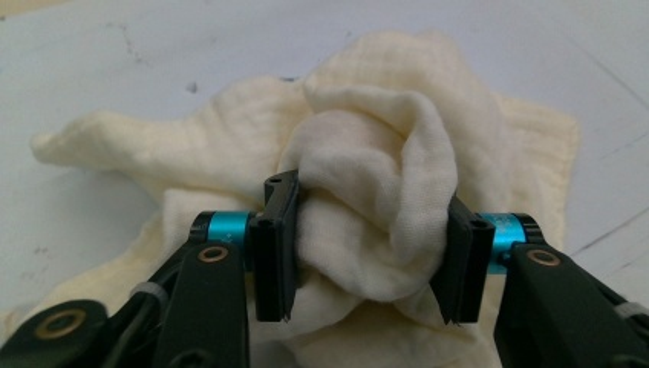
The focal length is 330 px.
Check: point 580,19 nearer than 0.4m to camera? Write 1 for yes and 0 for no. 1
Which one's nearer, point 126,353 or point 392,255? Point 126,353.
Tell me the distance from the viewpoint to point 71,135. 0.091m.
